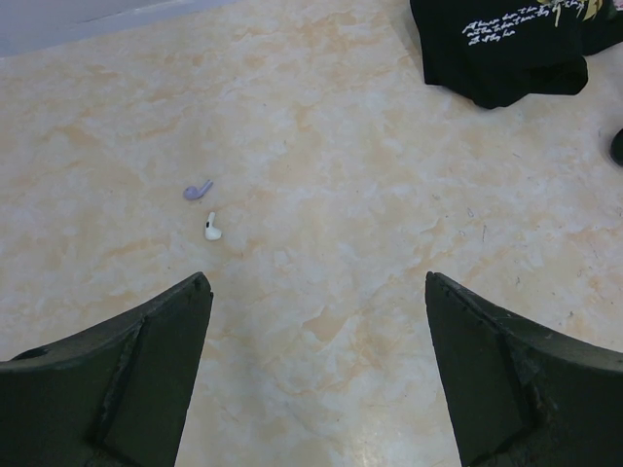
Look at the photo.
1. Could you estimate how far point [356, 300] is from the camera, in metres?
around 0.364 m
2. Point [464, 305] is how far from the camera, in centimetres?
around 10.9 cm
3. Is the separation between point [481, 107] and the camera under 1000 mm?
yes
